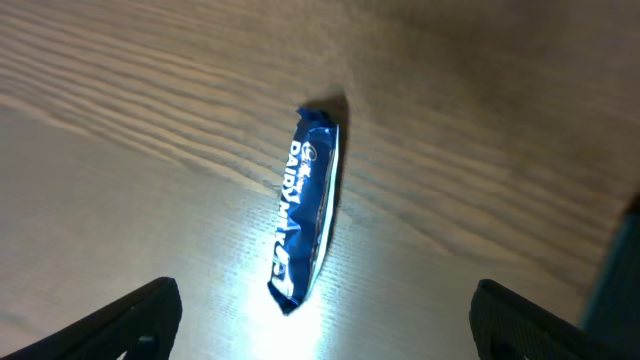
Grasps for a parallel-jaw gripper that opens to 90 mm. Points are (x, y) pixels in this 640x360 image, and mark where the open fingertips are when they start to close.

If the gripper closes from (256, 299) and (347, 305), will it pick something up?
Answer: No

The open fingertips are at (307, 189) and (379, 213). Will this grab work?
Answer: No

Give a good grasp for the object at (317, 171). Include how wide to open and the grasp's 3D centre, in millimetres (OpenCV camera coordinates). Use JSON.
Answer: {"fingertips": [[270, 203], [346, 217]], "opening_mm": 57, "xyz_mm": [-10, 22, 238]}

